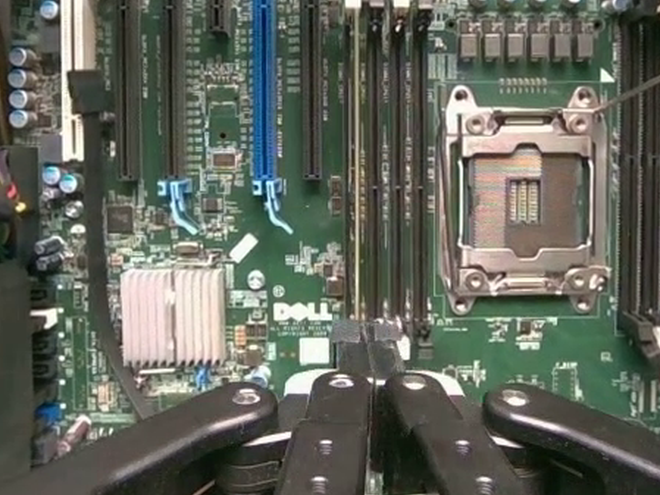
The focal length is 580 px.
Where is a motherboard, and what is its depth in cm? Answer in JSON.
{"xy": [359, 81], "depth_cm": 24.7}
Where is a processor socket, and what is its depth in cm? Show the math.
Position in the image: (519, 171)
Edges: (521, 108), (523, 293)
Size in pixels = sqrt((523 - 521)^2 + (293 - 108)^2) = 185 px
Physical size ≈ 8.3 cm
Depth = focal length * physical size / size in pixels = 580 * 8.3 / 185 = 26.0 cm
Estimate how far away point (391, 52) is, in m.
0.258
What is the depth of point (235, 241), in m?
0.263
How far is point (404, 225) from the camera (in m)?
0.260
